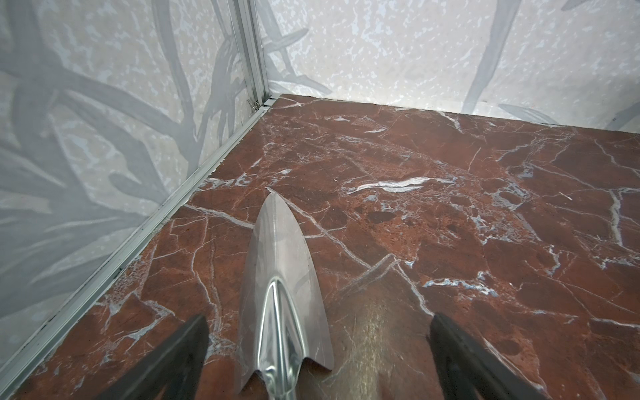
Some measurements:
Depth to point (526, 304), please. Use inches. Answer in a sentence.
The range from the camera to point (526, 304) is 6.6 in.
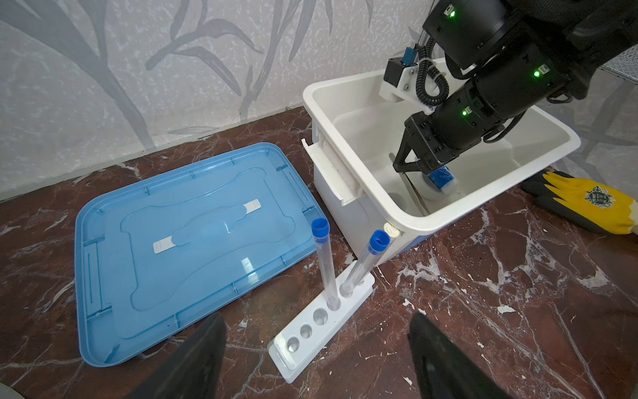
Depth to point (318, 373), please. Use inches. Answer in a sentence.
The range from the camera to point (318, 373) is 10.8 in.
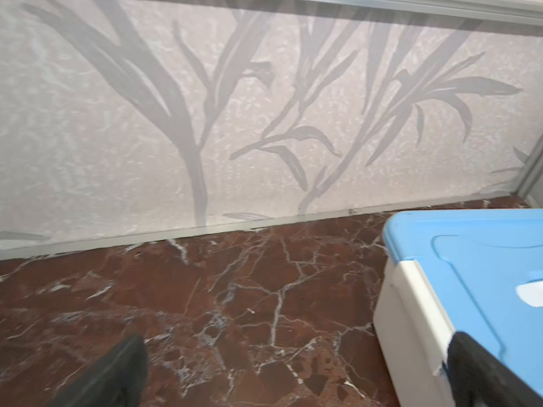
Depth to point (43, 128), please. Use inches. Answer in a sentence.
The range from the camera to point (43, 128) is 17.4 in.
